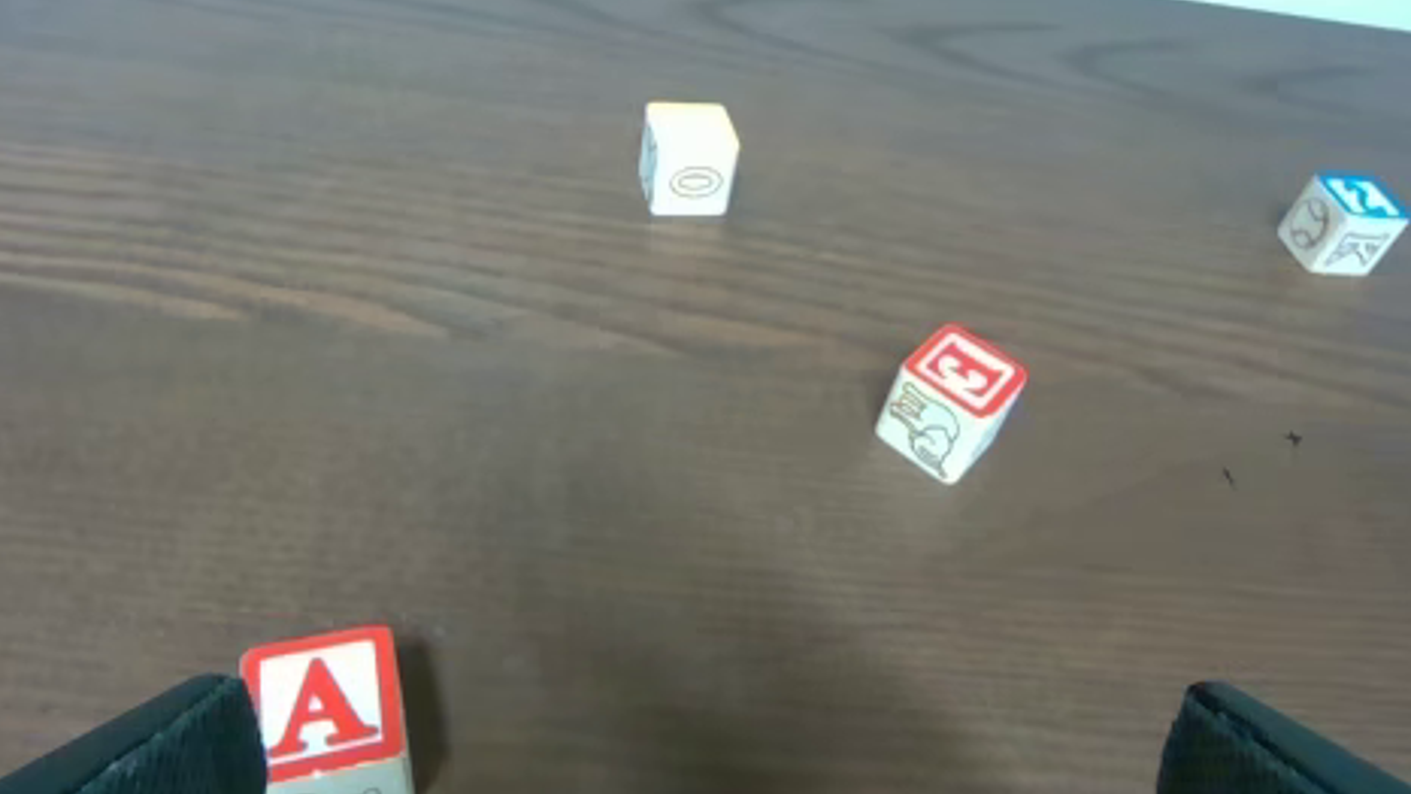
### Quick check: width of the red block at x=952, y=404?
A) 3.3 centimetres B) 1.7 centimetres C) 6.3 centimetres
A)

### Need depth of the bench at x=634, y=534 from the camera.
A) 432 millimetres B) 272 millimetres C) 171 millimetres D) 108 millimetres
B)

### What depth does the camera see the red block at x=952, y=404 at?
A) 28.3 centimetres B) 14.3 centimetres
A)

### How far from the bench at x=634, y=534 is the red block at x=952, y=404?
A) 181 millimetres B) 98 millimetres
B)

